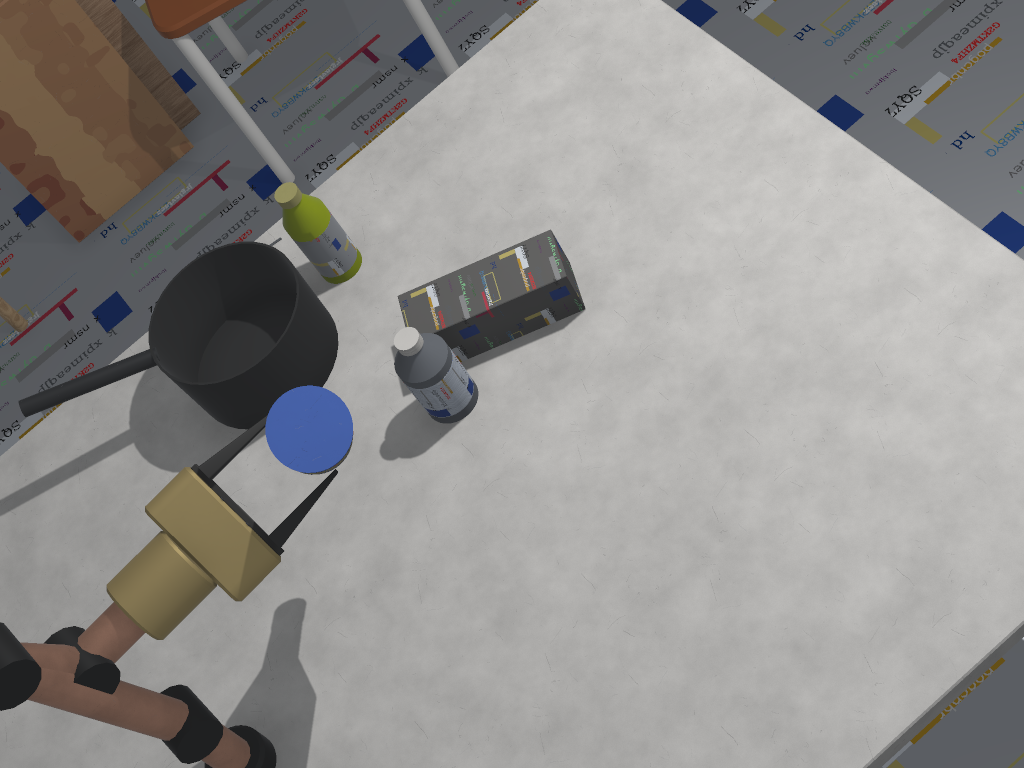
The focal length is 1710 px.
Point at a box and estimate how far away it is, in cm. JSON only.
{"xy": [496, 297], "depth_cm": 195.0}
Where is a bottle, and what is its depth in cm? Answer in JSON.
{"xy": [309, 430], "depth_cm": 148.6}
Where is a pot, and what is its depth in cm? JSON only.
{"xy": [227, 337], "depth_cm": 215.5}
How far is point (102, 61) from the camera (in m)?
3.203
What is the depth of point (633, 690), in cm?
172.8
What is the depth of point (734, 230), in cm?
197.0
